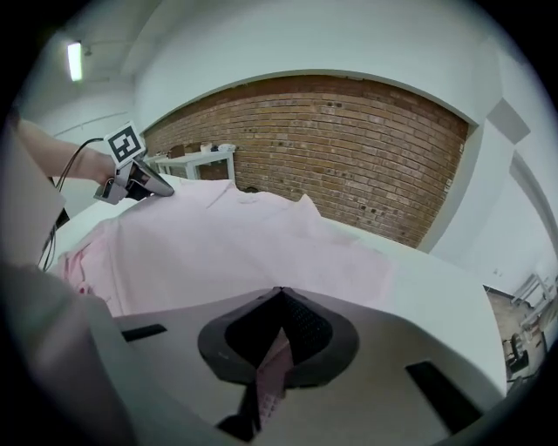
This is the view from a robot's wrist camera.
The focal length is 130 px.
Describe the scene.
A pale pink cloth is spread over a white table in a white-walled room with an arched-looking section of brick wall. On the left, an arm extends toward the cloth with a gripper that carries a black-and-white square marker. Part of another gripper fills the bottom of the view.

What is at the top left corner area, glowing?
A ceiling light

depth from camera for pixel column 271, row 149
1.130 meters

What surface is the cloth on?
A white tabletop

Work out how far the point at column 234, row 244 is from the camera's viewpoint.
0.154 meters

